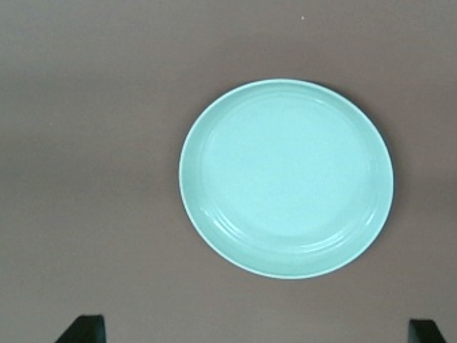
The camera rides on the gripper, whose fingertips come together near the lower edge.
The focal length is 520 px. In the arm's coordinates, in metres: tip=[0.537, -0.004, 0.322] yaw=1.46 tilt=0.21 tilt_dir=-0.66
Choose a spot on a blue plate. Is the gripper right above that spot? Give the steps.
Blue plate: pixel (287, 168)
Where the gripper would land: (318, 107)
Gap right in the picture ≈ -0.029 m
Gap up in the picture ≈ -0.061 m
Picture right, in the arm's axes = (cos(yaw), sin(yaw)) = (cos(1.46), sin(1.46)) = (0.111, 0.994)
Picture up, in the arm's axes = (-sin(yaw), cos(yaw)) = (-0.994, 0.111)
Move = gap right * picture right + gap up * picture up = -0.029 * (0.111, 0.994) + (-0.061) * (-0.994, 0.111) = (0.057, -0.036) m
Target = tip + move = (0.537, -0.004) + (0.057, -0.036) = (0.594, -0.040) m
Distance to move = sqrt(0.057^2 + (-0.036)^2) = 0.067 m
Lined up (within 0.02 m)? 0.067 >= 0.02, so no
